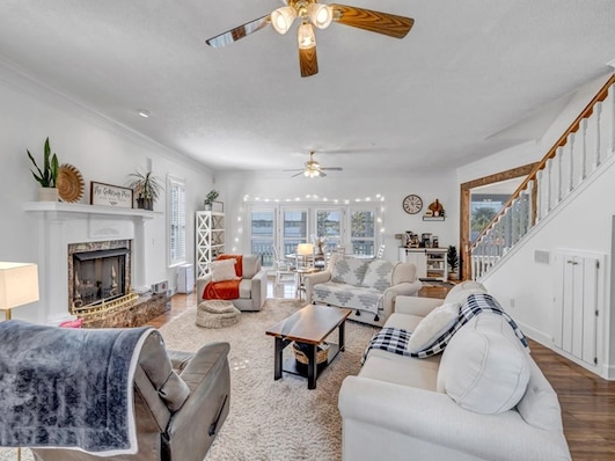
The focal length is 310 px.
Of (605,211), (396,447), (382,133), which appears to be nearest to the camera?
(396,447)

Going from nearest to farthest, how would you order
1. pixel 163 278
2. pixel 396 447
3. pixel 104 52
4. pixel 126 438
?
pixel 126 438, pixel 396 447, pixel 104 52, pixel 163 278

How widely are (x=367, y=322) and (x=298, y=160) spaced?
3482 millimetres

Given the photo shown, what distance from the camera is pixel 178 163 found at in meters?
5.89

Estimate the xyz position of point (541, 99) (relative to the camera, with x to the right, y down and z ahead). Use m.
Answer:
(2.50, -1.41, 3.37)

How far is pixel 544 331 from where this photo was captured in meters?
3.66

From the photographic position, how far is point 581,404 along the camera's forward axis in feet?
8.23

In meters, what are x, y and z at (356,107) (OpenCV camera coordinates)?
(0.55, -1.41, 3.52)

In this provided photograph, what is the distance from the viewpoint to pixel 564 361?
3.25 meters

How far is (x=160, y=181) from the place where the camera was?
526 cm

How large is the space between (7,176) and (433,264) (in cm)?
768

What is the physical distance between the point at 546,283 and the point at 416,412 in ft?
10.4

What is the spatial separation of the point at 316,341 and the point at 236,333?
1.64 meters

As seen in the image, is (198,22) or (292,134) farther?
(292,134)

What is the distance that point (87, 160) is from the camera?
364 centimetres

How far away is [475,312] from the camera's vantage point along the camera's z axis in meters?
2.07

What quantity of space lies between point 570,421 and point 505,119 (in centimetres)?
331

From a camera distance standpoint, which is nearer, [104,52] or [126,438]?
[126,438]

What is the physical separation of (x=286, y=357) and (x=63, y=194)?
3008 mm

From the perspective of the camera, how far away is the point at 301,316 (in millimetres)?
3280

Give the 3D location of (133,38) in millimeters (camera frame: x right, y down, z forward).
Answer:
(-1274, -1405, 2204)

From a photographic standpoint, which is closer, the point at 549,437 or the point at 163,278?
the point at 549,437

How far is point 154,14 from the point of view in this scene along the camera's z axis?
6.42 feet
